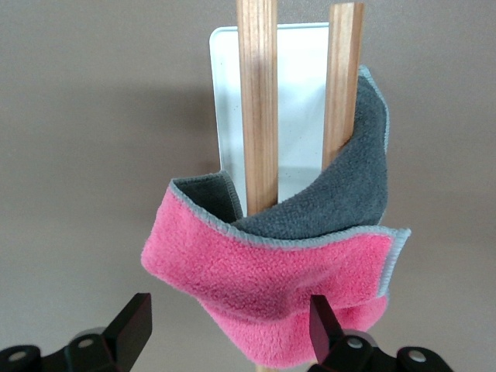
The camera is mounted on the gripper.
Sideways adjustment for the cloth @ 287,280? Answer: Close to 0.026 m to the right.
